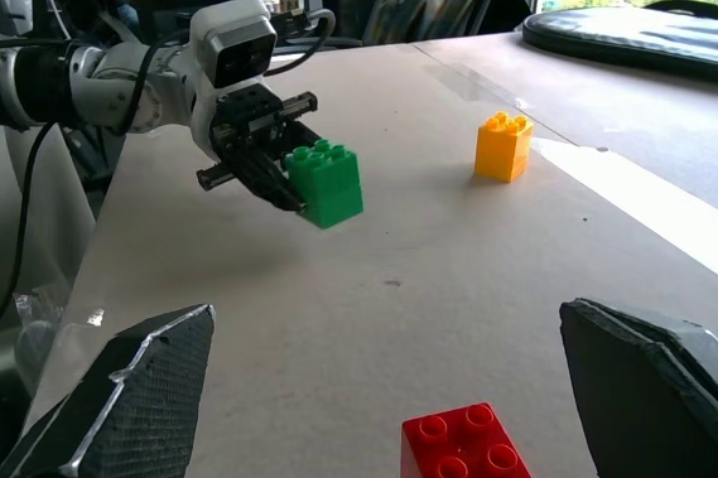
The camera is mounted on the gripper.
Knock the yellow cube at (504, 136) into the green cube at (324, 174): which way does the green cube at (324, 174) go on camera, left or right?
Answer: left
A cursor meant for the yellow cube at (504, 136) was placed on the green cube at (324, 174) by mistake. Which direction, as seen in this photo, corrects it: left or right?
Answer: right
